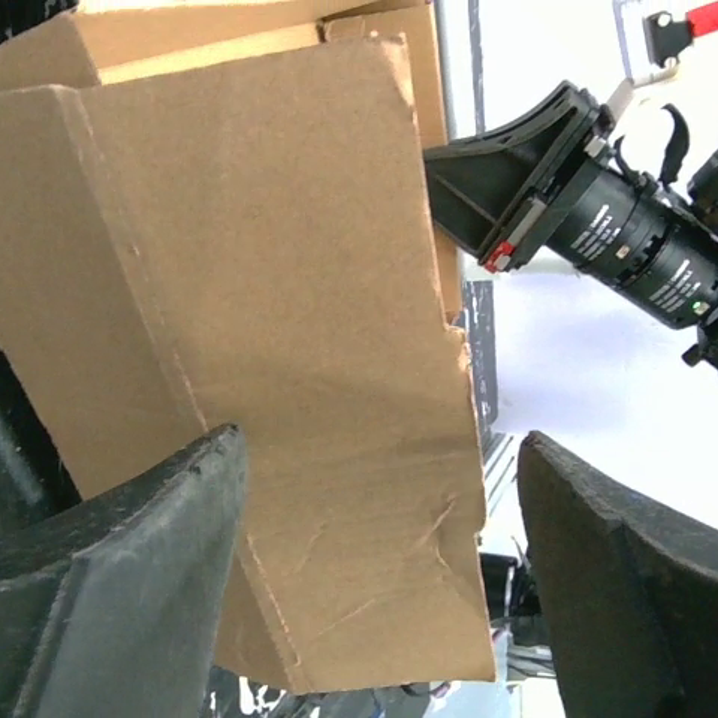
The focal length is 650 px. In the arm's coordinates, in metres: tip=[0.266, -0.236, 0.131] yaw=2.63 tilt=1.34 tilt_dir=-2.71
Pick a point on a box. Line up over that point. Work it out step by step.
Box: at (165, 157)
Spot straight below the gripper: (347, 440)
Offset right in the picture: about -0.043 m
Offset up in the picture: about 0.056 m
Picture right, in the arm's axes = (cos(yaw), sin(yaw)) = (cos(2.63), sin(2.63)) = (-0.872, 0.490)
Picture up, in the arm's axes = (-sin(yaw), cos(yaw)) = (-0.490, -0.872)
Move = offset right * picture right + offset up * picture up = -0.043 * (-0.872, 0.490) + 0.056 * (-0.490, -0.872) = (0.010, -0.070) m
New position = tip + move = (0.266, -0.236) + (0.010, -0.070) = (0.276, -0.306) m
Length of the move = sqrt(0.010^2 + (-0.070)^2) = 0.071 m
Lined up before the move (within 0.02 m)? 0.071 >= 0.02, so no
